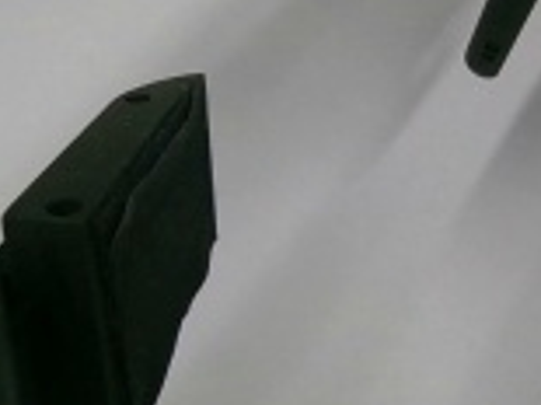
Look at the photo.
Question: More than 5cm between the camera and point (36, 260)?
Answer: Yep.

Question: Find the distance between point (204, 68) and the camera.
Answer: 26.4cm from the camera.

Question: Depth check: which is nearer the camera, point (207, 392) or point (179, 197)?
Answer: Looks like point (179, 197).

